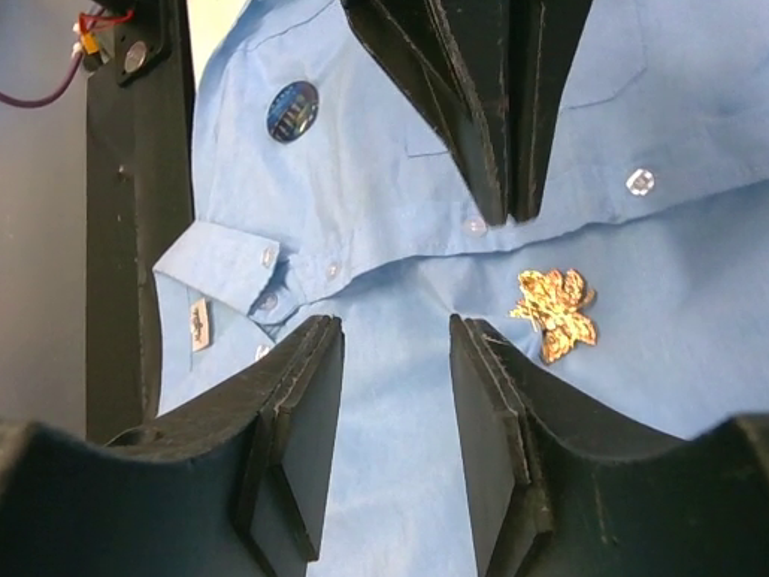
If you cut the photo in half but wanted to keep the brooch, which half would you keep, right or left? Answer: right
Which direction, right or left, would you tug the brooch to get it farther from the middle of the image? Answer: right
